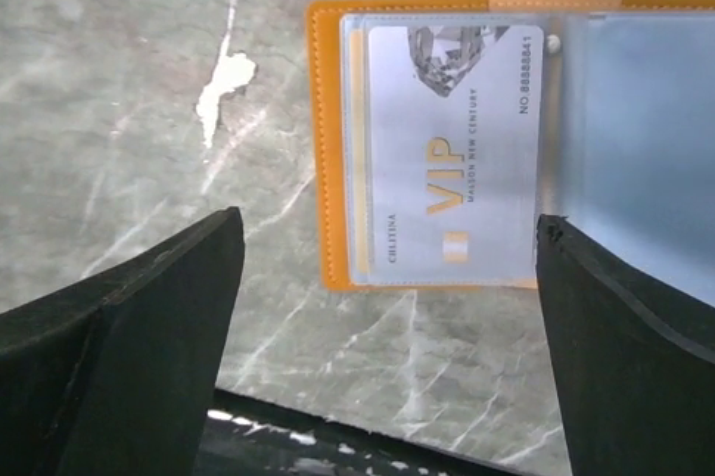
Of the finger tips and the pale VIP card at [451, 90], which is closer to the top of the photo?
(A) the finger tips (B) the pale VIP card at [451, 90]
B
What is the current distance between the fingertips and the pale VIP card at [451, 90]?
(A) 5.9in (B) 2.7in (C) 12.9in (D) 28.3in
B
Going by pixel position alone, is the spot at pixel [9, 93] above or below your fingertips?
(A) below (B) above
B
